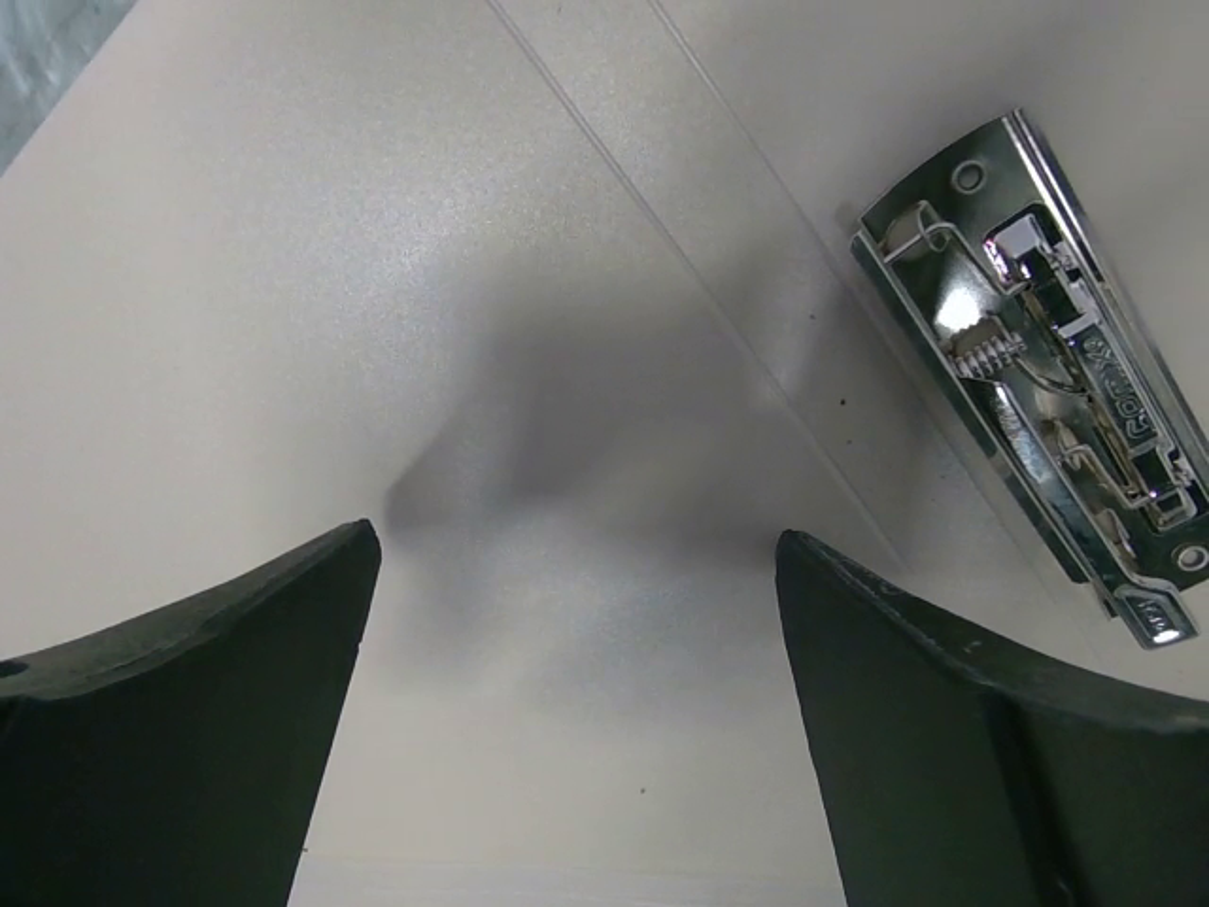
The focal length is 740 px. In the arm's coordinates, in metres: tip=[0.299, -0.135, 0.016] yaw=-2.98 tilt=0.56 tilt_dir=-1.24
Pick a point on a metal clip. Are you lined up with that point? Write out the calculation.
Metal clip: at (975, 250)
Going straight down, the gripper lands at: (578, 529)
Error right in the picture ~ 0.068 m
Error up in the picture ~ 0.059 m
Picture right, in the arm's axes = (cos(yaw), sin(yaw)) = (cos(-2.98), sin(-2.98)) = (-0.987, -0.161)
Picture up, in the arm's axes = (-sin(yaw), cos(yaw)) = (0.161, -0.987)
Move = error right * picture right + error up * picture up = 0.068 * (-0.987, -0.161) + 0.059 * (0.161, -0.987) = (-0.058, -0.069) m
New position = tip + move = (0.299, -0.135) + (-0.058, -0.069) = (0.241, -0.204) m
Distance to move = sqrt((-0.058)**2 + (-0.069)**2) = 0.090 m
Lined up (within 0.02 m)? 0.090 >= 0.02, so no
